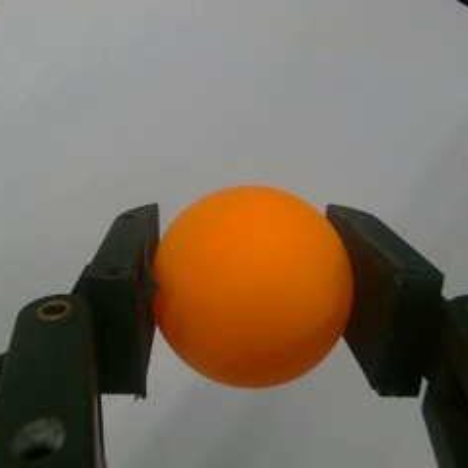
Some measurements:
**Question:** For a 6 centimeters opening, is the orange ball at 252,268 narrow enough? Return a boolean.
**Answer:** true

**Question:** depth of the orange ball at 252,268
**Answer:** It's about 80 millimeters away.

